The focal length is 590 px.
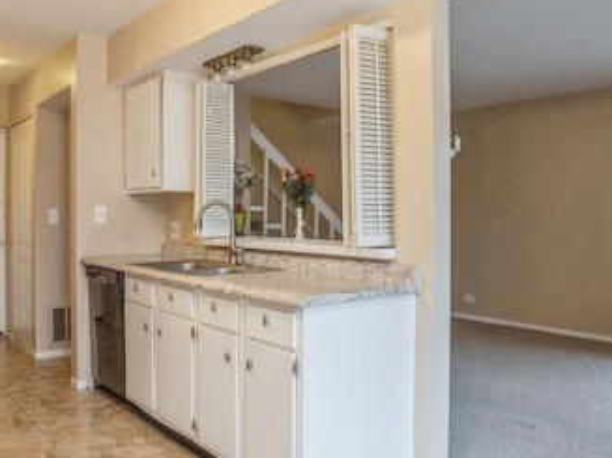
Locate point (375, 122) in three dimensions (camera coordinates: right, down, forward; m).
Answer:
(0.28, -0.46, 2.71)

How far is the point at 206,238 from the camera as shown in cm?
376

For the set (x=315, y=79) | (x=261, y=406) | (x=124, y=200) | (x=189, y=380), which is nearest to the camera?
(x=261, y=406)

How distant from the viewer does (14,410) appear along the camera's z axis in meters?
3.38

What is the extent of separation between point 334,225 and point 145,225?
1741 mm

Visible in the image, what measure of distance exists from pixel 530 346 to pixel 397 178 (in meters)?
3.90

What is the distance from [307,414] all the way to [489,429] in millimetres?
1731

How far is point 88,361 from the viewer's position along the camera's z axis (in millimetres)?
3920

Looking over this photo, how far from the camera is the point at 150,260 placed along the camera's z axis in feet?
13.0

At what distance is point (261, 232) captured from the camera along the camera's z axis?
152 inches

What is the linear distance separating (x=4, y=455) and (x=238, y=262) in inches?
65.0

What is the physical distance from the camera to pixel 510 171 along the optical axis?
7.09 m

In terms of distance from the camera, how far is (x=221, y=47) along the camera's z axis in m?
3.37

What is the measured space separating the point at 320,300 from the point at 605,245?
491 centimetres

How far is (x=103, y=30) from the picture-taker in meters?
3.97

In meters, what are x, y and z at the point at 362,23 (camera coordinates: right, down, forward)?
(0.24, -0.94, 2.85)

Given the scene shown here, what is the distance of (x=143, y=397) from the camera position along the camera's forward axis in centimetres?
330

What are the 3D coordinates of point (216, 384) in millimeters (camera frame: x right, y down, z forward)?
(-422, 724, 2692)

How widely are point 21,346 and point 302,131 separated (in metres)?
3.26

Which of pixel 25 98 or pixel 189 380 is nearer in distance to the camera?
pixel 189 380

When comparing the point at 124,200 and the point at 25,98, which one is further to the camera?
the point at 25,98

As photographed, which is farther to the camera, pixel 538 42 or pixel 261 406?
pixel 538 42

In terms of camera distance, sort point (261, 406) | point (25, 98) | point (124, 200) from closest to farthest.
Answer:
point (261, 406), point (124, 200), point (25, 98)
